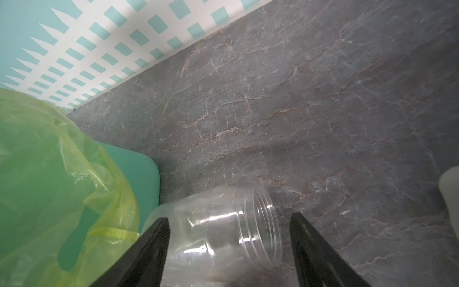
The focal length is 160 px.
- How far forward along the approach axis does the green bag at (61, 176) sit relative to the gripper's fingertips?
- Approximately 2.0 inches.
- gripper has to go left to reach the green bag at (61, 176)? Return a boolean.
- True
